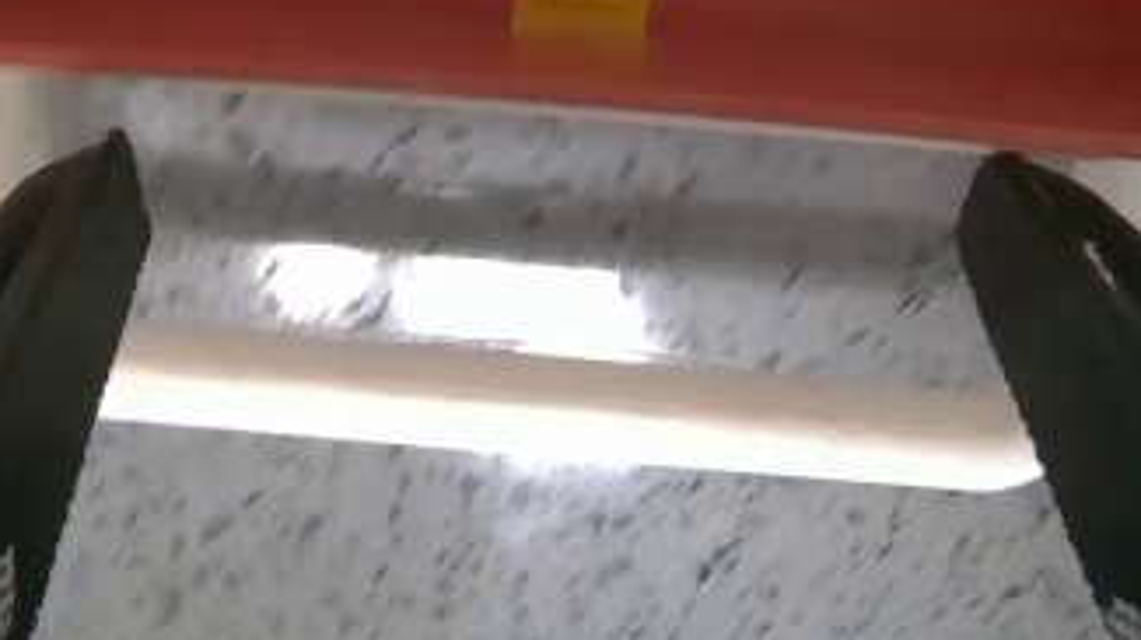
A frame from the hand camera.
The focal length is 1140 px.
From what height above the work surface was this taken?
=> About 170 millimeters
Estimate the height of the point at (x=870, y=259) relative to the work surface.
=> About 0 millimeters
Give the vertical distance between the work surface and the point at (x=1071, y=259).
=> About 72 millimeters
